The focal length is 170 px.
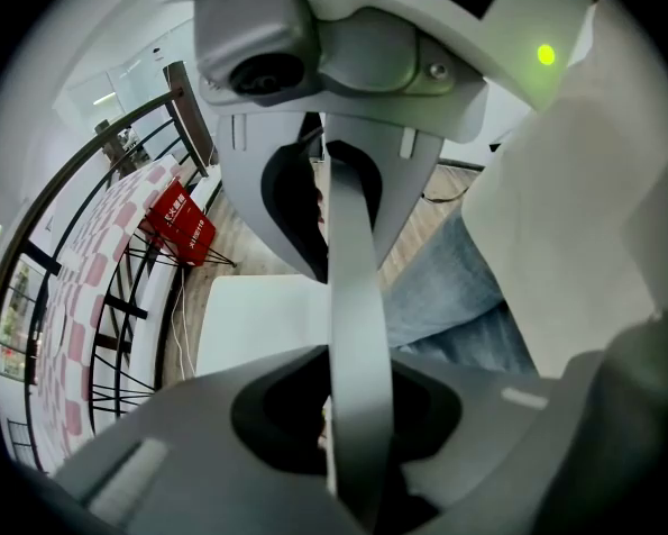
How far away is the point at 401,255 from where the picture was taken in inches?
39.53

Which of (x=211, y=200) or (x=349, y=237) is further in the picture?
(x=211, y=200)

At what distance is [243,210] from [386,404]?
0.337 ft

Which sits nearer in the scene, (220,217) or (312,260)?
(312,260)

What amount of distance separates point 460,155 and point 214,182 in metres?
2.666

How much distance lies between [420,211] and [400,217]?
1.337m

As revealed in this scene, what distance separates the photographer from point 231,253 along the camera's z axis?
1.048 m

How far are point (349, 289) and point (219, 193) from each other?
1.834 m

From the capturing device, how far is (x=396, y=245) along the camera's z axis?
1.039m

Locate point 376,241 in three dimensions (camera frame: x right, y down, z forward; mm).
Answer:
(23, -14, 87)

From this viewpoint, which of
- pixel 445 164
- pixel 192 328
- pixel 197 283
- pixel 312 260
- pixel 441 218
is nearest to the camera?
pixel 312 260

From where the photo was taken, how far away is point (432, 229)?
1093 mm

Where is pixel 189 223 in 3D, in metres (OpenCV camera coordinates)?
(-0.915, -0.272, 0.864)

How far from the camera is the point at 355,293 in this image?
0.070 metres

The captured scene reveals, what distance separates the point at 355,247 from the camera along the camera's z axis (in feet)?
0.250

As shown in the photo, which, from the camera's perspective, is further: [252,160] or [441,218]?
[441,218]

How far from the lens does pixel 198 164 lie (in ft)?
3.956

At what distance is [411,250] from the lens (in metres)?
1.020

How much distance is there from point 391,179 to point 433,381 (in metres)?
0.084

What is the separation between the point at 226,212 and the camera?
4.045 ft

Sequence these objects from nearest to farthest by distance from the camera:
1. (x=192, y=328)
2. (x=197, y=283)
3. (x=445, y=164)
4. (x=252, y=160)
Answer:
(x=252, y=160), (x=192, y=328), (x=197, y=283), (x=445, y=164)

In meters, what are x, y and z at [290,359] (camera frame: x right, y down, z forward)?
(-0.024, 0.051, 0.087)
